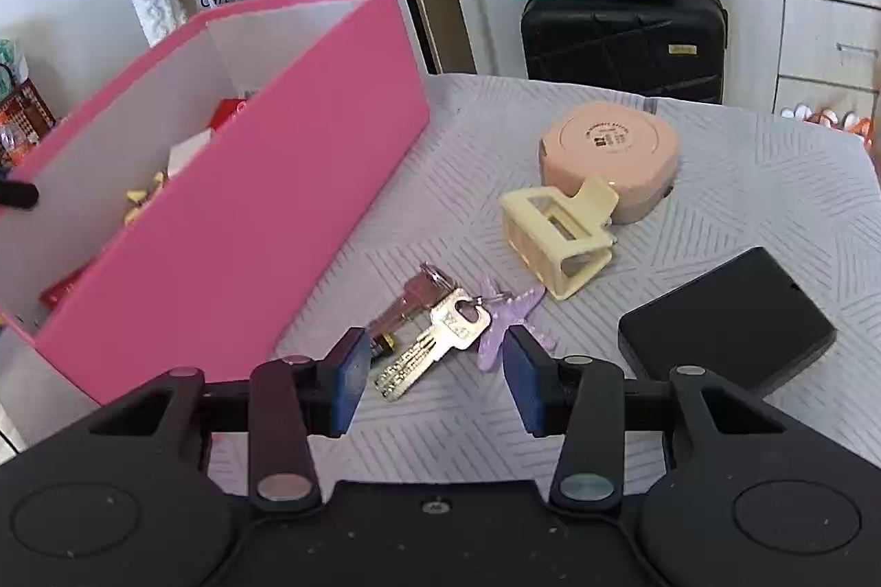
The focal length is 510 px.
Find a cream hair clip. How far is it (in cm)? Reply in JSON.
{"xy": [559, 233], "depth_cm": 22.9}
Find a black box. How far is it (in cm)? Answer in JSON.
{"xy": [727, 323], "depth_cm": 18.7}
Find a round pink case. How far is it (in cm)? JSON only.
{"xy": [607, 154], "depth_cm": 26.4}
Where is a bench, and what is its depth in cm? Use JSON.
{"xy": [751, 189], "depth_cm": 25.3}
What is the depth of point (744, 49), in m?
0.870
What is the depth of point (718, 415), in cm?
7.7
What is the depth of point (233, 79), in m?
0.434
